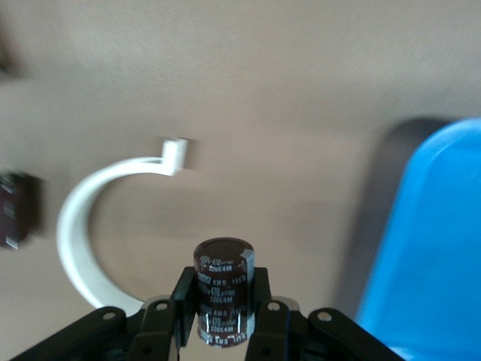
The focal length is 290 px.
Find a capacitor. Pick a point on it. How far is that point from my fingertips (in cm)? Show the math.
Where the fingertips would meet: at (224, 293), depth ≈ 16.4 cm
Capacitor: at (222, 259), depth ≈ 13.2 cm
Forward = object depth - fingertip depth = 13.2 - 16.4 = -3.2 cm
Right of the fingertips ≈ 0.1 cm
Down from the fingertips ≈ -2.8 cm
Total distance = √(forward² + right² + down²) = √((-3.2)² + 0.1² + (-2.8)²) = 4.3 cm
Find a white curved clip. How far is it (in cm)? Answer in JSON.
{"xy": [83, 268], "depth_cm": 25.8}
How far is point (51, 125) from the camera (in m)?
0.235
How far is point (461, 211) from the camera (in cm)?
22.8
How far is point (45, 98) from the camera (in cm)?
22.8
